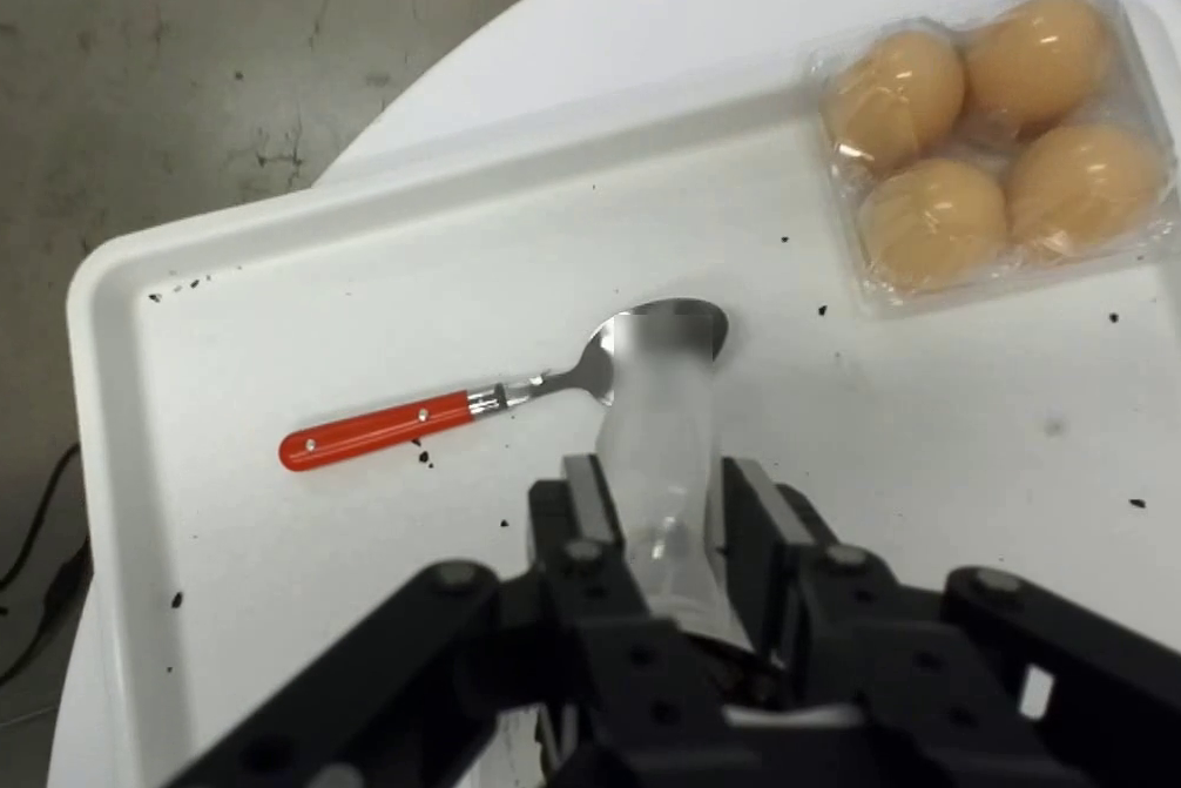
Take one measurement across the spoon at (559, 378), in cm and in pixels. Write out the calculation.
True size ≈ 18.1 cm
Edges: (319, 467), (727, 317)
Size in the image = √((727 - 319)² + (467 - 317)²) = 435 px
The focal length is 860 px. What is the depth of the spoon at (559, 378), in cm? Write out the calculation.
Distance = focal length × true size / size in the image = 860 × 18.1 / 435 = 35.8 cm
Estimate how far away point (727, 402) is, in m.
0.35
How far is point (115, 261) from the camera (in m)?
0.39
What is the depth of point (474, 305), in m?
0.38
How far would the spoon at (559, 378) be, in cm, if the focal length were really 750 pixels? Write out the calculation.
Distance = focal length × true size / size in the image = 750 × 18.1 / 435 = 31.2 cm
